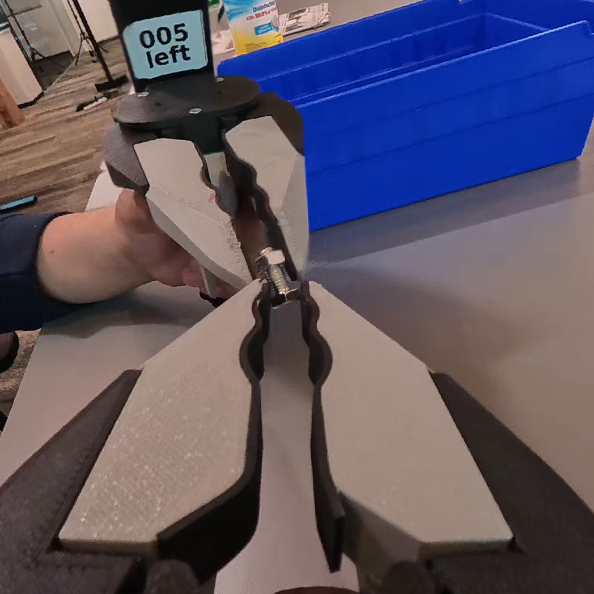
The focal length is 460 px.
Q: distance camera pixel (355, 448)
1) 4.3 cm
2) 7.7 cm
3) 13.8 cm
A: 2
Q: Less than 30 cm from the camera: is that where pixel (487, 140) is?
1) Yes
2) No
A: 2
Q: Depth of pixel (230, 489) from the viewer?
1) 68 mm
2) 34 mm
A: 1
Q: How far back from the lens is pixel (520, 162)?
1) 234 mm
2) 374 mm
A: 2
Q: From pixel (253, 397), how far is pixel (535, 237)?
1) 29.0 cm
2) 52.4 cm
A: 1
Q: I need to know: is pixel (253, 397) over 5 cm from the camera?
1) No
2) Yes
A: 2
